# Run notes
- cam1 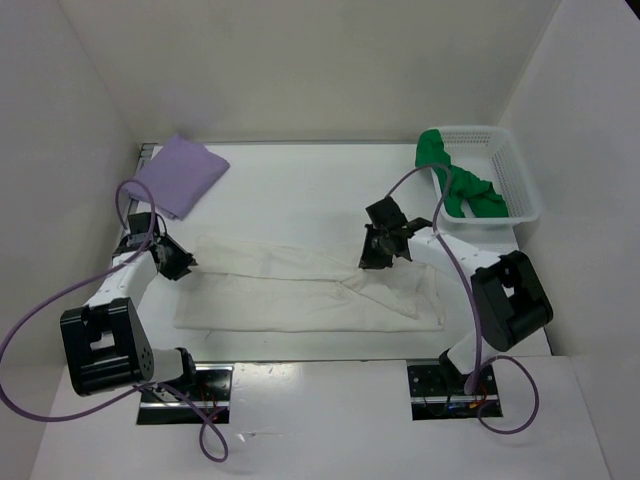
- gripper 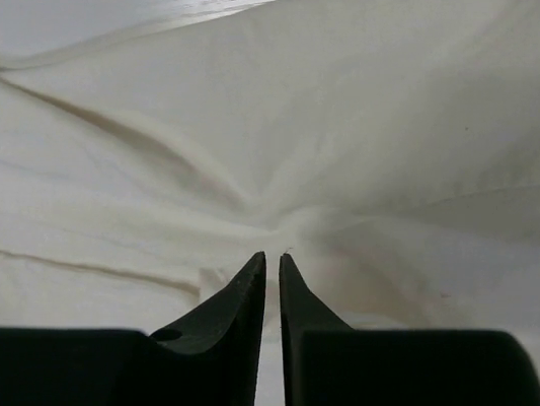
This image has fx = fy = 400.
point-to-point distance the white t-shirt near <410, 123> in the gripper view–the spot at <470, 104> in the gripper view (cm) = 2.1
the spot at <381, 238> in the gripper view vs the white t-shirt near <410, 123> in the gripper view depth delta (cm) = 2.7
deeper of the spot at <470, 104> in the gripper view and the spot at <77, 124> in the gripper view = spot at <77, 124> in the gripper view
